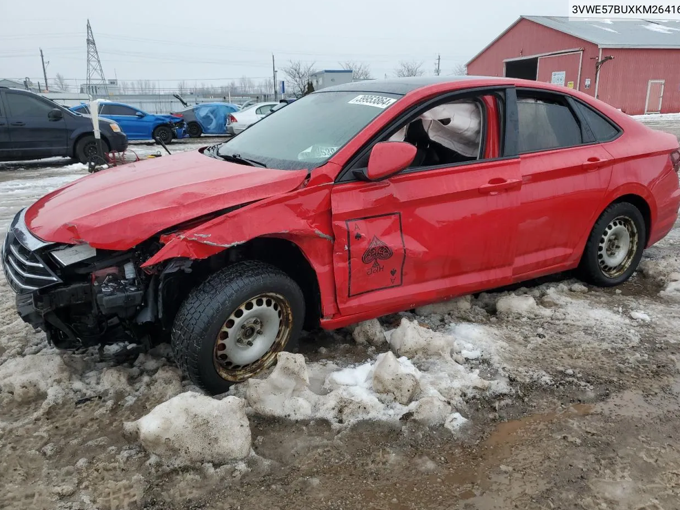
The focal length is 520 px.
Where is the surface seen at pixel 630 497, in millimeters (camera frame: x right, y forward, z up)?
(1164, 2065, -970)

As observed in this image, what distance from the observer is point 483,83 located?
3433 mm

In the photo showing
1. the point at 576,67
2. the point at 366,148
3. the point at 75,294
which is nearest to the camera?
the point at 75,294

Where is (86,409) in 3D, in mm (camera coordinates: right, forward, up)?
(-1290, 2653, -787)

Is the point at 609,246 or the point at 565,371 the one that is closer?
the point at 565,371

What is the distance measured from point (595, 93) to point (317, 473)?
33.2 m

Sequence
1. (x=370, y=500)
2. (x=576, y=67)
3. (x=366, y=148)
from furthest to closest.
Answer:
(x=576, y=67) → (x=366, y=148) → (x=370, y=500)

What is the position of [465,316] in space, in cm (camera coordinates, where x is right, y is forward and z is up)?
(90, 371, -44)

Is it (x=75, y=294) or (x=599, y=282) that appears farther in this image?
(x=599, y=282)

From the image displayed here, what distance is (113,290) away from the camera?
2472 millimetres

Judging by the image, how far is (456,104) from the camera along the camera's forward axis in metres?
3.37

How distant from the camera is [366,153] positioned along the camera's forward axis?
294cm

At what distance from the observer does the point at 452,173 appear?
321 cm

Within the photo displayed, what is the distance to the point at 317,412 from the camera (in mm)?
2581

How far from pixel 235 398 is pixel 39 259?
116 centimetres

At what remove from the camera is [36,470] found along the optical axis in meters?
2.23

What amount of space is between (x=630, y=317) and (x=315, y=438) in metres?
2.57

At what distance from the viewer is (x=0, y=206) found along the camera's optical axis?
7314 millimetres

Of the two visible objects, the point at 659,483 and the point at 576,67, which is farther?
the point at 576,67

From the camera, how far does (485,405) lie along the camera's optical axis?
268 cm

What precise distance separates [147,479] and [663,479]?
217 centimetres

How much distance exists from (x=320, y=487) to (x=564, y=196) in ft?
8.60

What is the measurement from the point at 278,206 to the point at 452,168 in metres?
1.18
